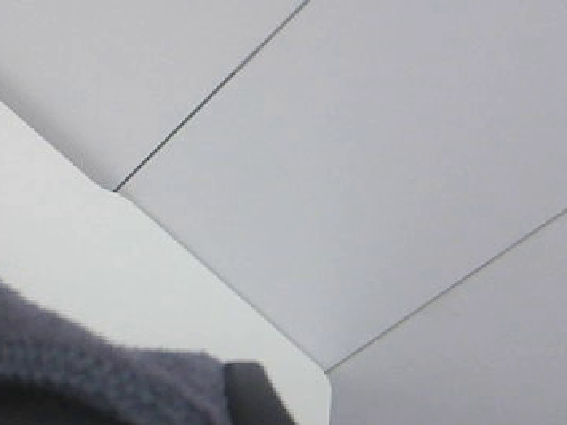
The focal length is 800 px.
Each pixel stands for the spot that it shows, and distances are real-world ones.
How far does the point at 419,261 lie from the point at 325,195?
14.0cm

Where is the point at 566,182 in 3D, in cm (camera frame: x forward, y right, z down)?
(91.0, 30.7, -3.2)

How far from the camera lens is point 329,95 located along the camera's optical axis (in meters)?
0.908

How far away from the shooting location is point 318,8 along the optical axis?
0.865 metres

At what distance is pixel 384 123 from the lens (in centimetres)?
91.3

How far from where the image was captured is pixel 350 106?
91.0 centimetres

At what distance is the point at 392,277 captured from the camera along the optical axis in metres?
1.008

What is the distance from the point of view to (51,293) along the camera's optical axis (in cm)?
82.0

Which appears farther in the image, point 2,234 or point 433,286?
point 433,286

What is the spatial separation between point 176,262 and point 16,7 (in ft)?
1.205

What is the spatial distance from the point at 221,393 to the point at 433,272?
0.908 meters

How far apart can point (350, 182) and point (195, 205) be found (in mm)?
200

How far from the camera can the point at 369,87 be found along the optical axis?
0.895m

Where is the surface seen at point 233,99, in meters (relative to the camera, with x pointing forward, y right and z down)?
(0.931, -0.058, -0.132)

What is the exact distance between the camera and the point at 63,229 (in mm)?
899

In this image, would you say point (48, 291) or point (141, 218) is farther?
point (141, 218)

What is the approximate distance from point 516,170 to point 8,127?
1.935 ft

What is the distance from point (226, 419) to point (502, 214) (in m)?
0.881

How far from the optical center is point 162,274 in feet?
3.220

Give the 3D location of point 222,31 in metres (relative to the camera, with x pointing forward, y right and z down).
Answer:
(0.894, -0.068, -0.203)

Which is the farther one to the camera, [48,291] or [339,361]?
[339,361]
